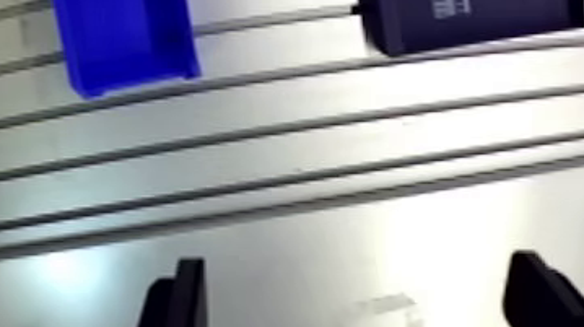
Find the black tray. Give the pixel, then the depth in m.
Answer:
(537, 7), 0.559 m

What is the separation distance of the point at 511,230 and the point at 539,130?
108 millimetres

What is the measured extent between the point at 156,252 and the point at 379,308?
0.769 ft

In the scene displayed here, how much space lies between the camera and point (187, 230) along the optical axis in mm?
577

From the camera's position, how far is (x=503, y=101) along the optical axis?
0.596 meters

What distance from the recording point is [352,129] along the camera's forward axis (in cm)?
58.0

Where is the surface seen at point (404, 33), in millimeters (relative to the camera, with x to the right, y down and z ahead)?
(102, -118, 551)

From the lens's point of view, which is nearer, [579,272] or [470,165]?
[470,165]

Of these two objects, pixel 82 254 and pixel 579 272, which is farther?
pixel 579 272

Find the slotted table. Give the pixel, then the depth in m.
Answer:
(295, 163), 0.582 m

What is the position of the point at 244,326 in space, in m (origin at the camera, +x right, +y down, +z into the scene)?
(-0.047, 0.164, 0.617)

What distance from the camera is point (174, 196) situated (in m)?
0.578

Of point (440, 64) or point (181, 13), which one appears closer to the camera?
point (181, 13)

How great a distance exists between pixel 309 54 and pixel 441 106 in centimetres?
14.0

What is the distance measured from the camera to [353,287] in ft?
2.031

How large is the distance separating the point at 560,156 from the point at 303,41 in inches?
11.83

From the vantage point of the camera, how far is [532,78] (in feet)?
1.932

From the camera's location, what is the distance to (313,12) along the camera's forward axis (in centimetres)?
55.0

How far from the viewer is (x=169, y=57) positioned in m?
0.514
